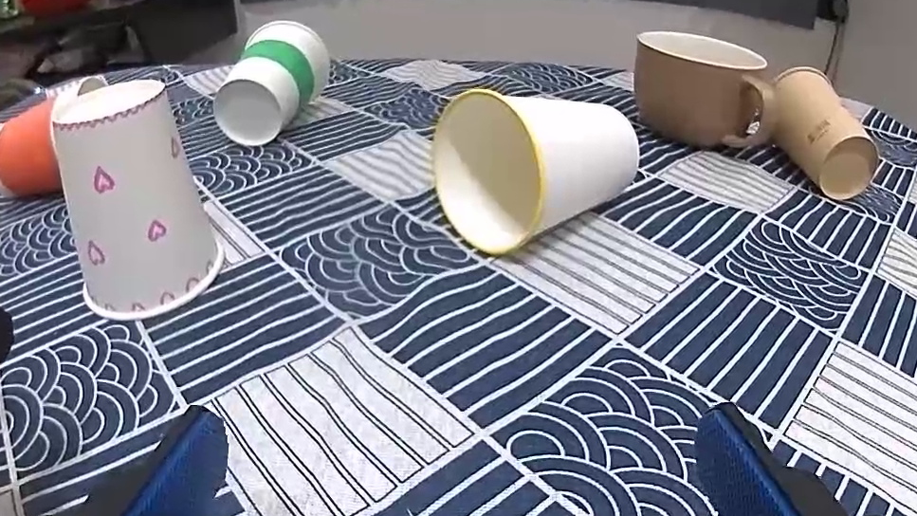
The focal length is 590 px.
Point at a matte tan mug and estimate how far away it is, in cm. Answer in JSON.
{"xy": [700, 88], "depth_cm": 35.6}
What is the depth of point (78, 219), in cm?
21.2
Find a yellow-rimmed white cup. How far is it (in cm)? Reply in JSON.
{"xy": [541, 161], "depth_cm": 23.4}
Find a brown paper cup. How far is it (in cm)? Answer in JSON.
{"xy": [816, 127], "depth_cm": 32.4}
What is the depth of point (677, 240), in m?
0.29
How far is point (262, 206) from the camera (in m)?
0.32
